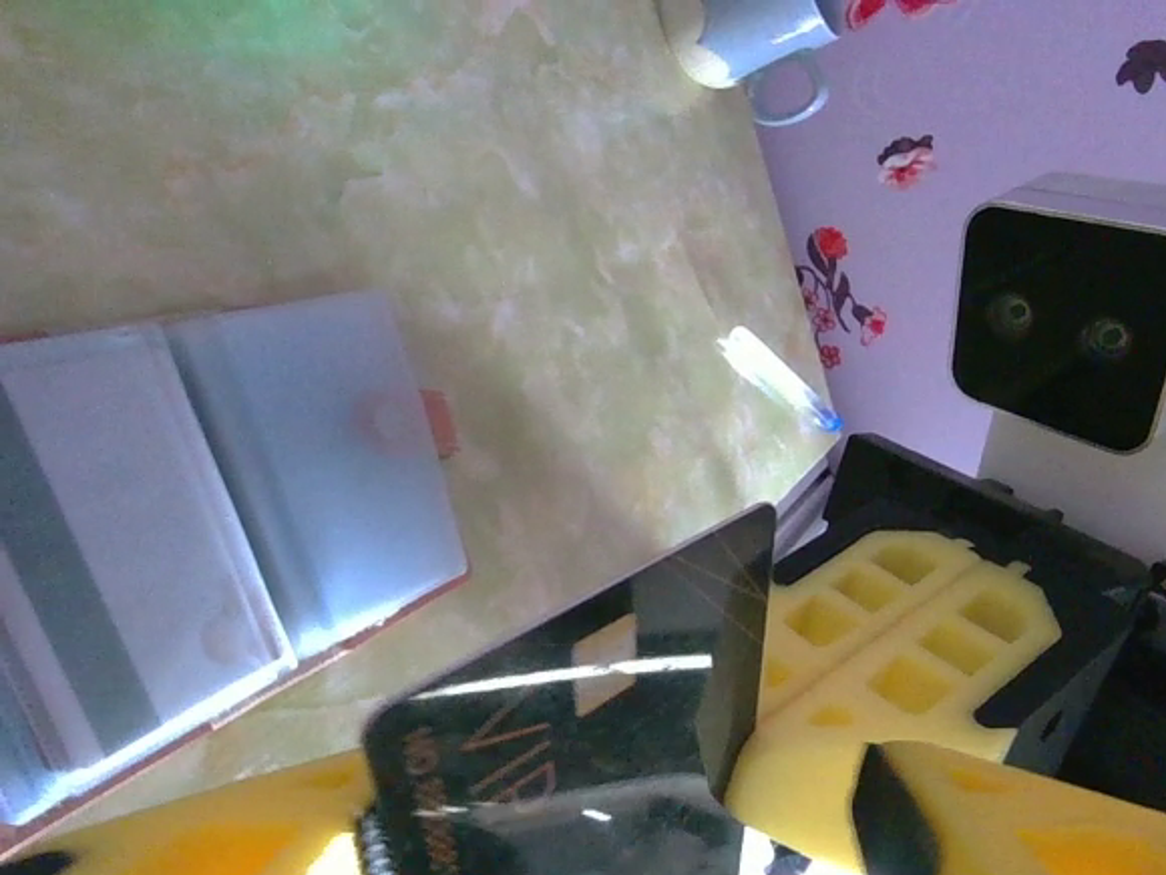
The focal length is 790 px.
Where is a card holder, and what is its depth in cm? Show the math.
Position in the image: (216, 489)
Edges: (181, 322), (236, 710)
Size in the image = √((236 − 181)² + (710 − 322)²) = 392 px
Actual size ≈ 10.1 cm
Depth = focal length × actual size ÷ size in the image = 790 × 10.1 ÷ 392 = 20.4 cm
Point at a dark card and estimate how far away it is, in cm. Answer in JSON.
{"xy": [573, 747], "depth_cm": 8.6}
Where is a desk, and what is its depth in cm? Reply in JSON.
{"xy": [505, 224], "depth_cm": 33.7}
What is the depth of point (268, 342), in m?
0.219
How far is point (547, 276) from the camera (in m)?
0.356
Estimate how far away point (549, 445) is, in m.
0.337
